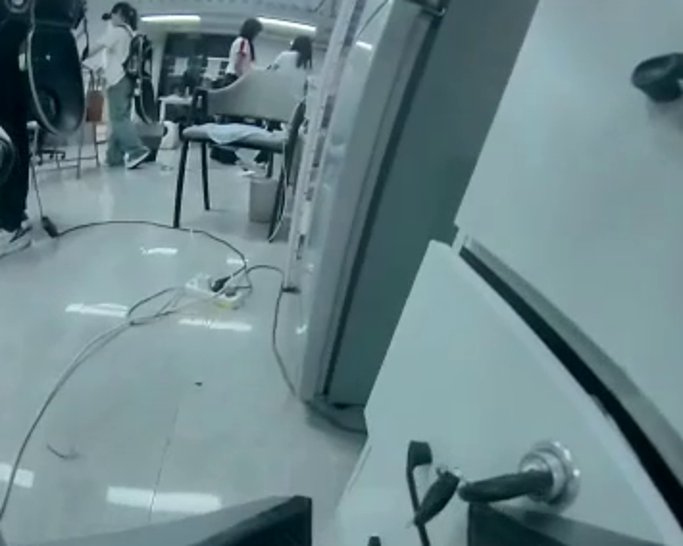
From the viewpoint, the spot at column 437, row 381 is farther than the lock @ column 528, row 483 by approximately 6.6 centimeters.
From the lens, the spot at column 341, row 135 is about 40.7 centimeters away.
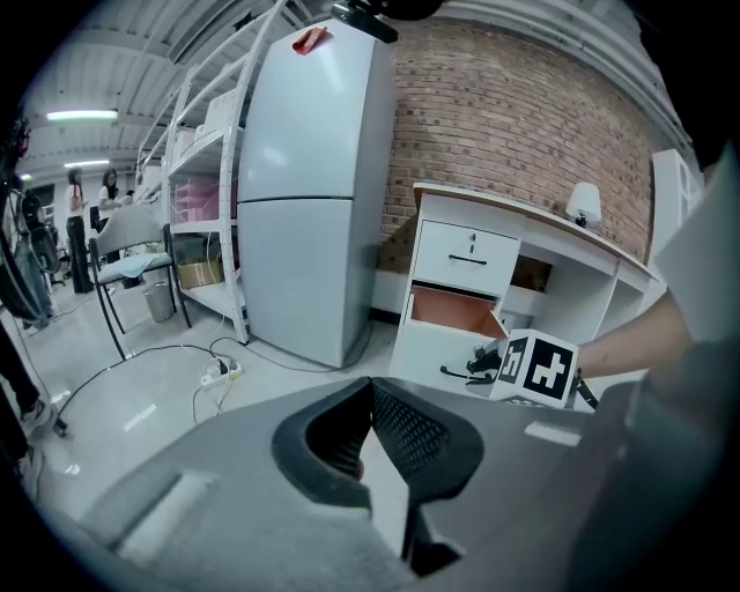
From the viewpoint, the spot at column 397, row 180 is farther than the white power strip @ column 221, row 372 by approximately 38.6 centimeters.
From the lens, the tall white refrigerator @ column 308, row 197 is about 49.7 centimeters away.
